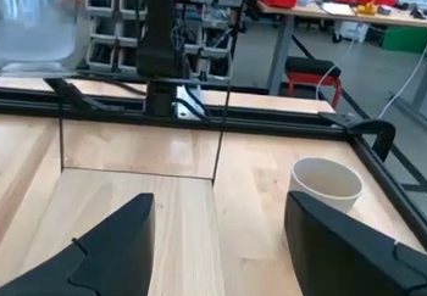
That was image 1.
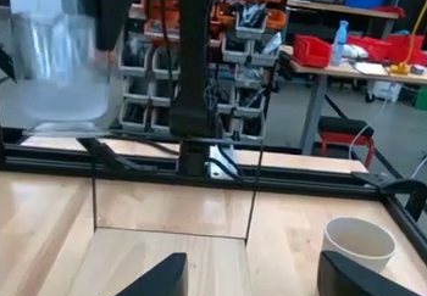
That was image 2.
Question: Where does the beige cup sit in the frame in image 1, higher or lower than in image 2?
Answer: higher

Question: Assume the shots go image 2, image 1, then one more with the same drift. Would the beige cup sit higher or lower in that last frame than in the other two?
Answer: higher

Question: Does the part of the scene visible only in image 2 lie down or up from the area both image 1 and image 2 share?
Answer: up

